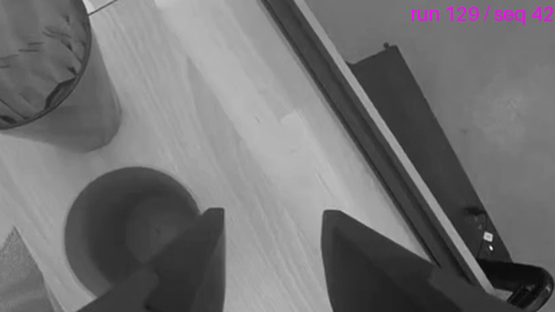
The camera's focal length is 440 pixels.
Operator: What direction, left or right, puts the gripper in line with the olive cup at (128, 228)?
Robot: left
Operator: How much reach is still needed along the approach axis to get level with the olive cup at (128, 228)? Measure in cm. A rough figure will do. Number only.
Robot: 22
